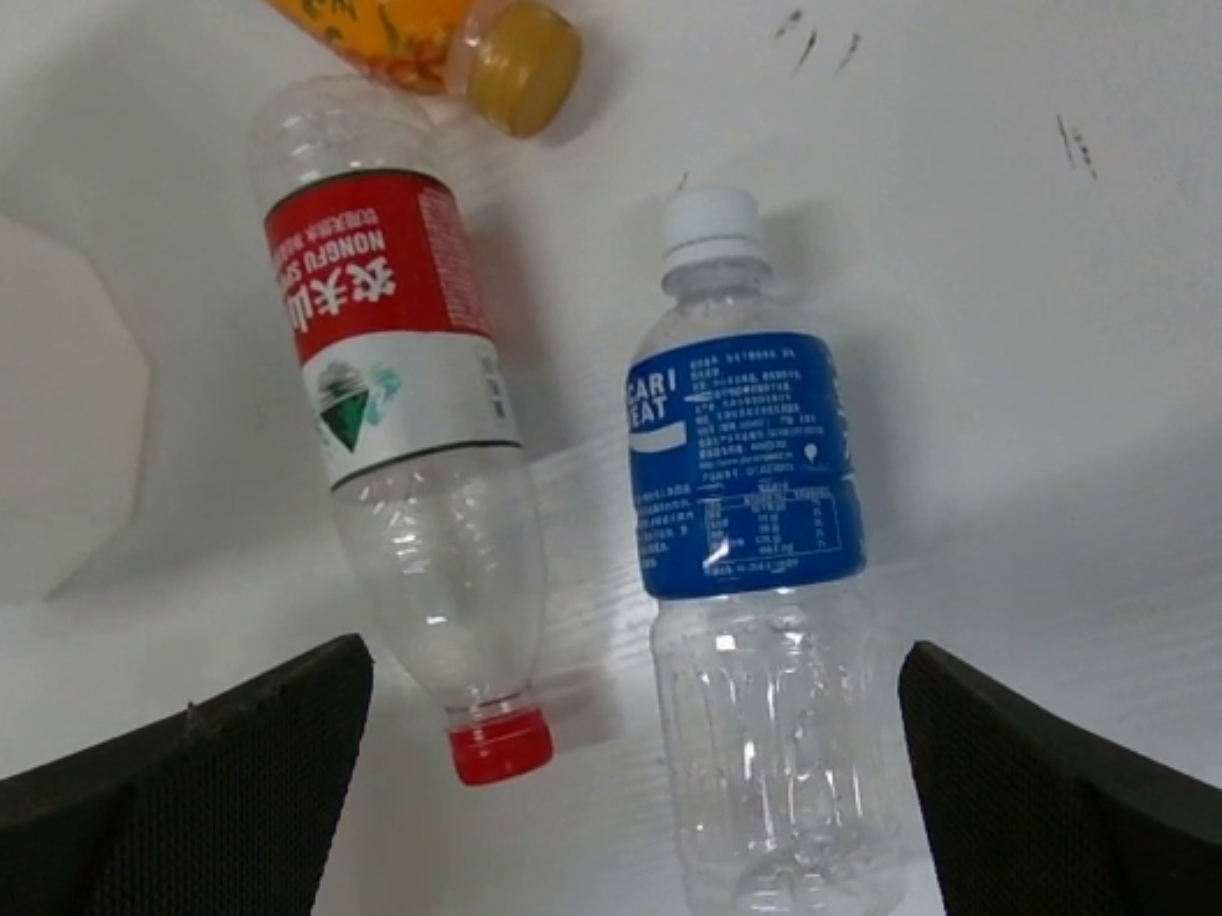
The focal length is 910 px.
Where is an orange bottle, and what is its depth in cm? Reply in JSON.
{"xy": [499, 52], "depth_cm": 28.2}
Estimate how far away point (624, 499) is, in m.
0.312
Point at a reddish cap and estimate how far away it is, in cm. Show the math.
Location: (504, 747)
Endpoints: (453, 760), (550, 736)
Size in pixels = √((550 − 453)² + (760 − 736)²) = 100 px
True size ≈ 3.1 cm
Depth = focal length × true size / size in pixels = 910 × 3.1 / 100 = 28.2 cm
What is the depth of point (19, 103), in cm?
39.1
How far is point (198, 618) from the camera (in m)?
0.367
